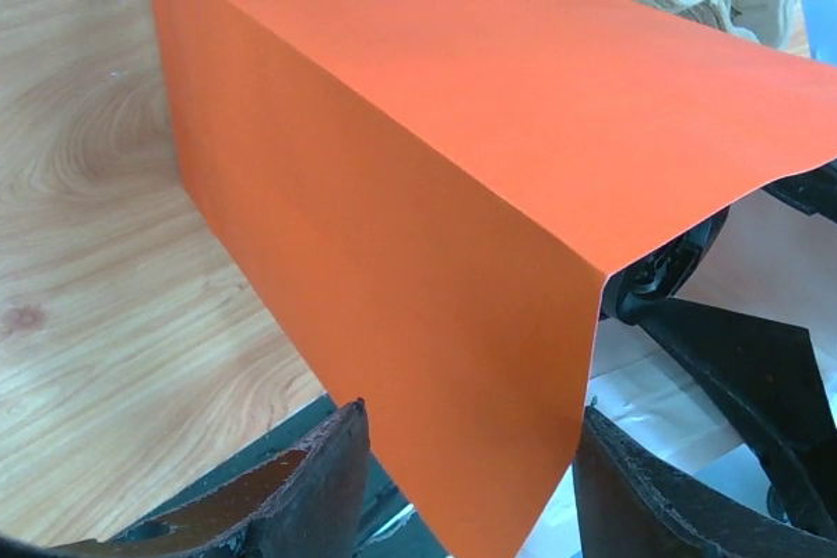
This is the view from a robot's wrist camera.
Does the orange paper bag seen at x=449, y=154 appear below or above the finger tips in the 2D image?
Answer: above
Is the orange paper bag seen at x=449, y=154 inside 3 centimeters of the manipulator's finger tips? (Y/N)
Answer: N
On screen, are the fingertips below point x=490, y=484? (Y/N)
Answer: N
